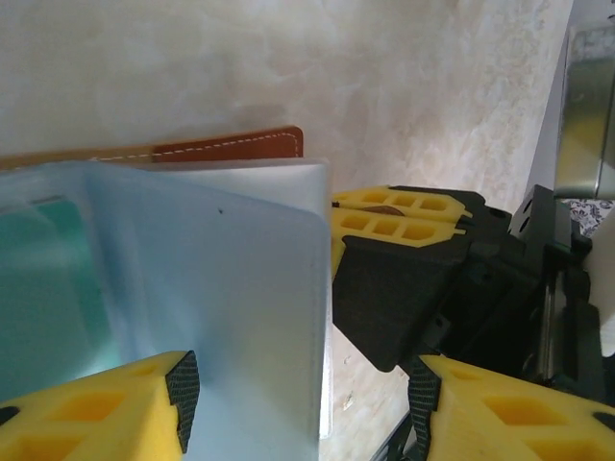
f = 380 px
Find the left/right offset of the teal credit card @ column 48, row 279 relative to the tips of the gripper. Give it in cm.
left: 6.1
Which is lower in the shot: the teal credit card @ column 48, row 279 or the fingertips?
the fingertips
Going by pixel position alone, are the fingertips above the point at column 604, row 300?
no
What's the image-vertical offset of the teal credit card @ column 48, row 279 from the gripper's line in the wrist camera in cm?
up: 2.3
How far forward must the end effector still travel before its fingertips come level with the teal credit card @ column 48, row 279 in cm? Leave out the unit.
0.6
